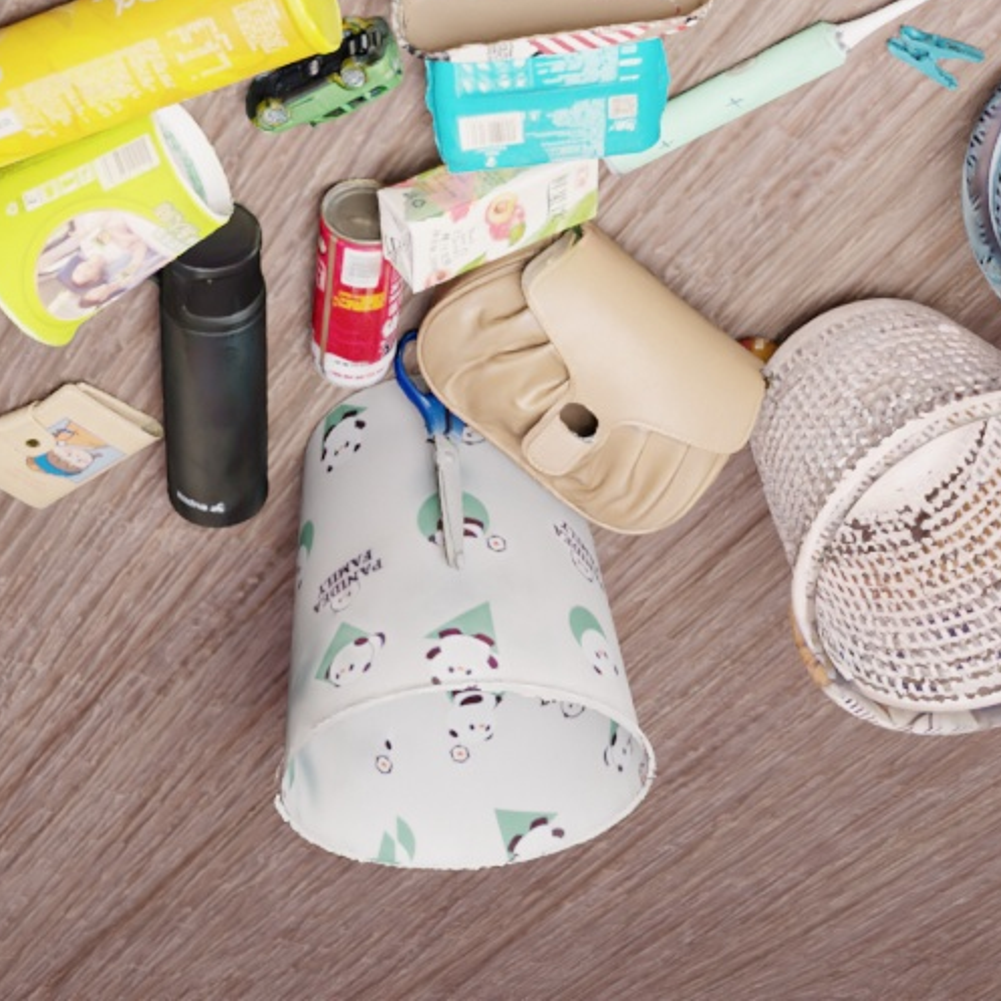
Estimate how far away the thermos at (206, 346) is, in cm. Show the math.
Edges: (235, 207), (245, 521)
True span across the line of sight ≈ 19.6 cm
Apparent span = √((245 - 235)² + (521 - 207)²) = 314 px
Focal length ≈ 1850 px
Depth = focal length × true span / apparent span = 1850 × 19.6 / 314 = 115.5 cm
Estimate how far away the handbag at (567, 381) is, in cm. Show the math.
Edges: (457, 277), (712, 483)
True span across the line of sight ≈ 19.6 cm
Apparent span = √((712 - 457)² + (483 - 277)²) = 328 px
Depth = focal length × true span / apparent span = 1850 × 19.6 / 328 = 110.5 cm
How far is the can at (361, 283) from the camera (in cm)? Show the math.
Edges: (361, 178), (352, 389)
True span across the line of sight ≈ 12.6 cm
Apparent span = √((361 - 352)² + (389 - 178)²) = 211 px
Depth = focal length × true span / apparent span = 1850 × 12.6 / 211 = 110.5 cm
